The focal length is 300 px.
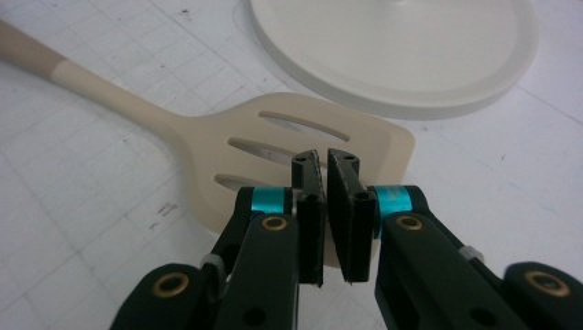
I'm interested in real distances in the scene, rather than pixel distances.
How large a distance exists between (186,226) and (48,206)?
6.7 cm

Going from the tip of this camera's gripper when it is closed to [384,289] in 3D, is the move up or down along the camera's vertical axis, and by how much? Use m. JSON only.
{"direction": "down", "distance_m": 0.025}

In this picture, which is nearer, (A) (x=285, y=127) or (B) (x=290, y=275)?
(B) (x=290, y=275)

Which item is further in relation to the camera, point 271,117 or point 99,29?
point 99,29

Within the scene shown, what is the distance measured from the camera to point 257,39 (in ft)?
0.666

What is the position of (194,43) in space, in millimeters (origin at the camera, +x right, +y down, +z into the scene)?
(-64, -81, 198)

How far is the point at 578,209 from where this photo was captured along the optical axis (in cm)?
16.0

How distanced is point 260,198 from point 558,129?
0.669 ft

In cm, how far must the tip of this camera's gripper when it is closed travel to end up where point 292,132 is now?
5.5

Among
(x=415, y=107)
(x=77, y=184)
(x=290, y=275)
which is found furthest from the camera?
(x=415, y=107)

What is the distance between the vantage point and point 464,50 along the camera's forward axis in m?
0.195

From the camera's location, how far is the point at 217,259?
6.8 centimetres

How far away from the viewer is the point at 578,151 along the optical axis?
17.7 cm

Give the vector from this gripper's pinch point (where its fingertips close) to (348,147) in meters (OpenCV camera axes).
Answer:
(0.020, -0.015, 0.040)

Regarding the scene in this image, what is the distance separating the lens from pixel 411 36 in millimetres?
198

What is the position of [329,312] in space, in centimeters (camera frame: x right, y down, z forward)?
(1.7, 6.5, 13.0)

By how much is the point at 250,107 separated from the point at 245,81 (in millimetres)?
26

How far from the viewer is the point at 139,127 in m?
0.166

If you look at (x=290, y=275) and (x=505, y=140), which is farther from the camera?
(x=505, y=140)

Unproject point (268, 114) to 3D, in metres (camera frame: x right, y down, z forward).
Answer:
(-0.013, -0.028, 0.170)

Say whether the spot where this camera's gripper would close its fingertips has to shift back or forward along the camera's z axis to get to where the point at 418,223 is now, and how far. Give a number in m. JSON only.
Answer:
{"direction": "back", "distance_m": 0.041}

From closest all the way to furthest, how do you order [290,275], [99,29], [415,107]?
[290,275] < [415,107] < [99,29]

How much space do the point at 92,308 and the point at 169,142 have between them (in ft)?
0.275

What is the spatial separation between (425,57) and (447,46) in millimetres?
21

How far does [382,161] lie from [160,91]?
0.440 ft

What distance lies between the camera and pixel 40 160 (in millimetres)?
154

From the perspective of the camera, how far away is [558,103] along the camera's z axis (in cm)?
19.4
